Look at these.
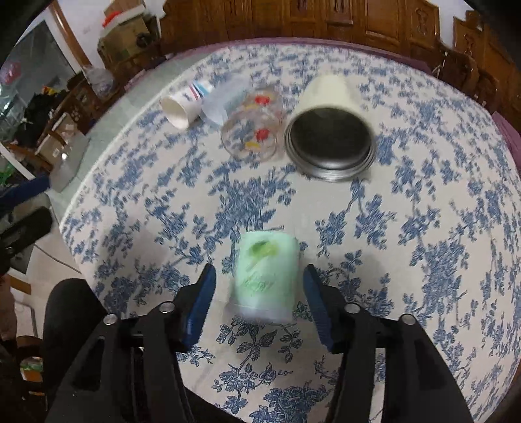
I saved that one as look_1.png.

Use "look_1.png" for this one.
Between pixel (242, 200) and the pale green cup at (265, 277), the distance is 4 inches.
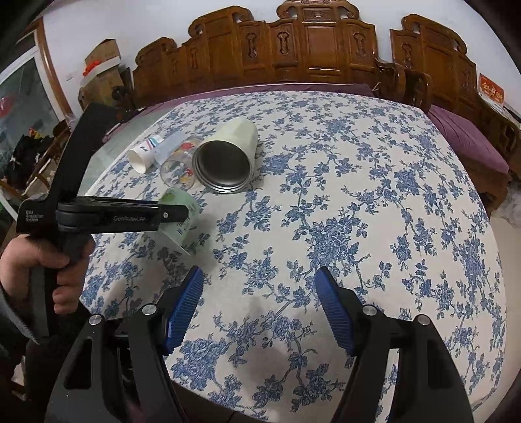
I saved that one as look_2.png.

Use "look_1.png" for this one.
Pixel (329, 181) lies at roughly 8 inches from the camera.
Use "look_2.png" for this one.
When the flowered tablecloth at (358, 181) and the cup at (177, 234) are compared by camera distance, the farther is the flowered tablecloth.
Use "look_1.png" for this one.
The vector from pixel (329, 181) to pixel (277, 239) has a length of 4 inches.
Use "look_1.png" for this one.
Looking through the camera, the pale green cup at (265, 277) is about 5 inches away.
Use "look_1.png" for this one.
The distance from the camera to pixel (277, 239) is 6 inches.
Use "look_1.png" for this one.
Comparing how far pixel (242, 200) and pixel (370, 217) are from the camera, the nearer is pixel (370, 217).
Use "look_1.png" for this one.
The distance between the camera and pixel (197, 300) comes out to 3 inches.
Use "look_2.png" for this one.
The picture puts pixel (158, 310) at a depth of 3 inches.
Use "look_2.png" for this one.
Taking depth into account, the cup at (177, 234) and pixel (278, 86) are 47 inches apart.
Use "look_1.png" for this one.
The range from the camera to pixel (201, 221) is 9 inches.
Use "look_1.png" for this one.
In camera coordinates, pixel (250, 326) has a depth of 6 inches.
